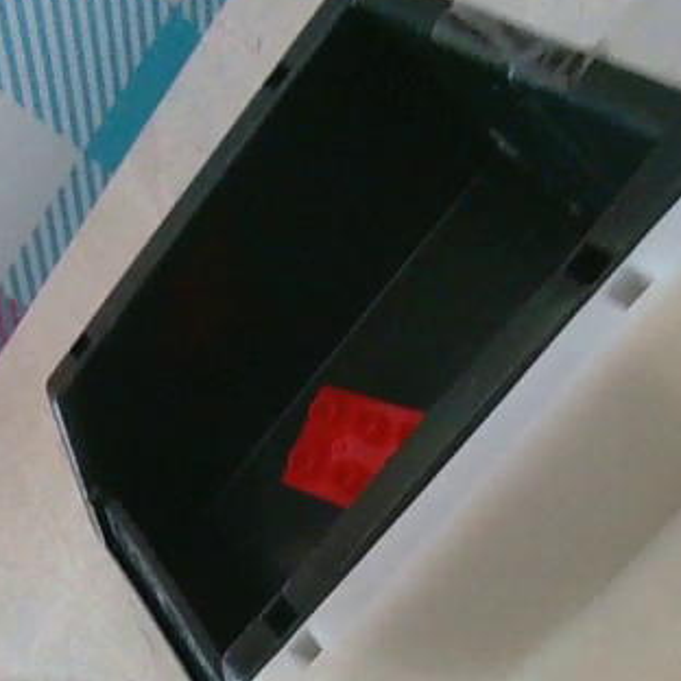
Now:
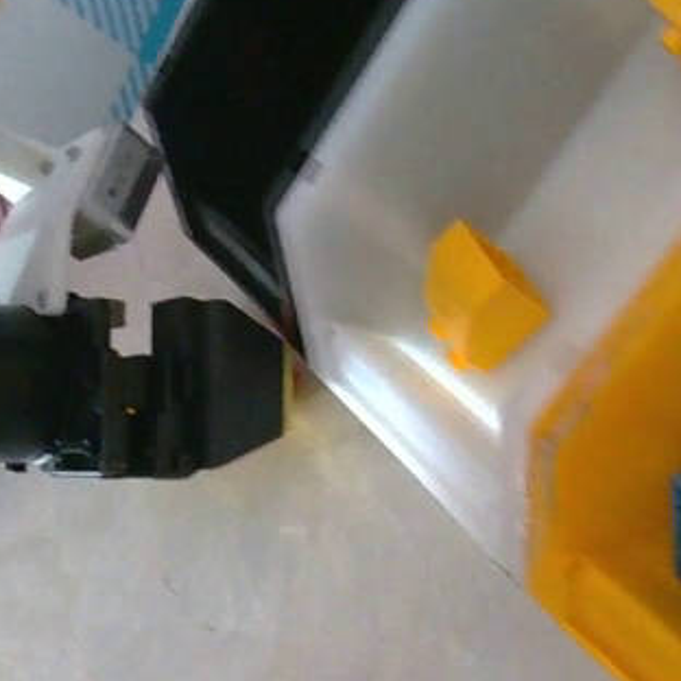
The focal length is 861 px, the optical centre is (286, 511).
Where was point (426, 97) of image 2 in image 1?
[523, 513]
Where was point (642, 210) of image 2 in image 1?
out of view
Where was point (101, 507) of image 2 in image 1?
out of view
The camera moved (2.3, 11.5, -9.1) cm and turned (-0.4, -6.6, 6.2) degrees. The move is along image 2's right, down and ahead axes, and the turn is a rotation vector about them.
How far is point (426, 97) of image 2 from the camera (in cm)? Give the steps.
Same point in image 1: (523, 513)
Lens distortion: small
Without the rotation = (523, 513) rotated by (0.4, 6.6, -6.2) degrees = (632, 475)
Shift in y = 475 - 97 = 378 px
Pixels from centre = 475 - 511 = -36 px
Depth = (focal length · move down - pixels from centre · move ahead) / shift = (861 · 11.5 - (-36) · (-9.1)) / 378 = (9901.5 - 327.6) / 378 = 9573.9 / 378 = 25.3 cm
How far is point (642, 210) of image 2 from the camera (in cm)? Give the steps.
Same point in image 1: out of view, so can't triangulate
Estimated depth ≈ 26.4 cm
